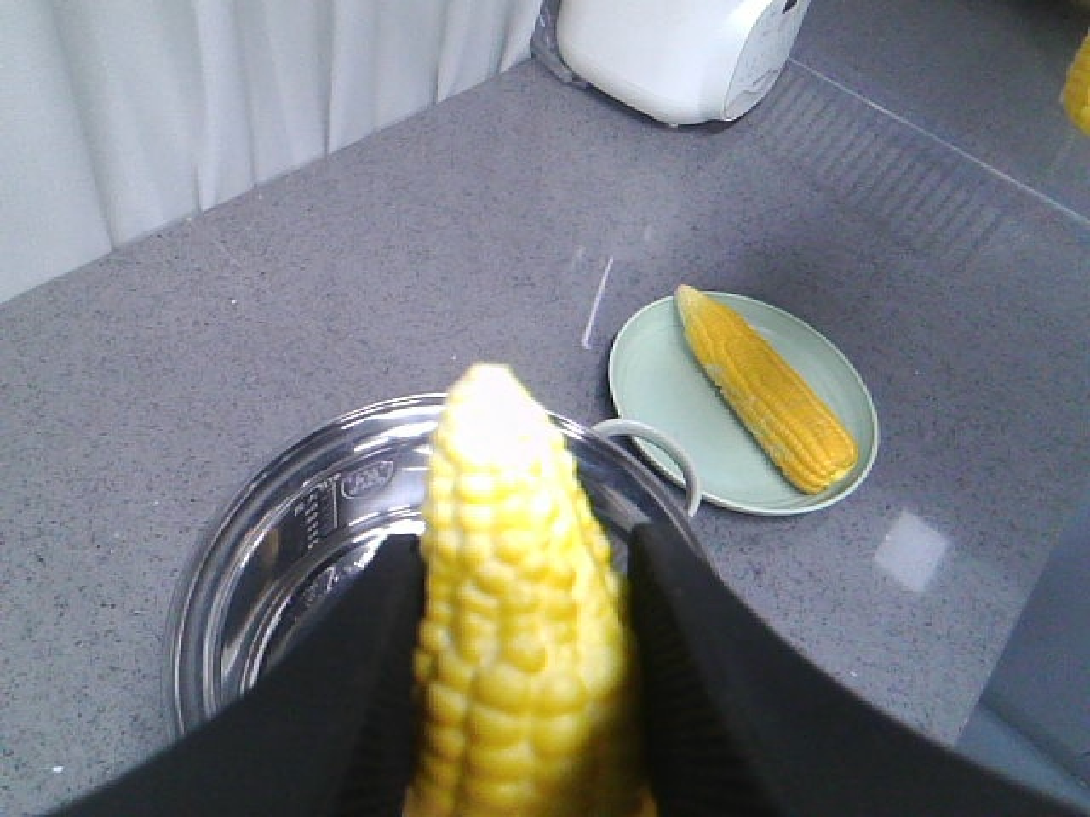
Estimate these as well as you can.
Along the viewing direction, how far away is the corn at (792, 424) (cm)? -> 57.0 cm
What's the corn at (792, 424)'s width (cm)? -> 4.8 cm
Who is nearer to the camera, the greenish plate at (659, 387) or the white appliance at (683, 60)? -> the greenish plate
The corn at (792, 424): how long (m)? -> 0.181 m
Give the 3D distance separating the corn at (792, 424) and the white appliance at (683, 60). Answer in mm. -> 380 mm
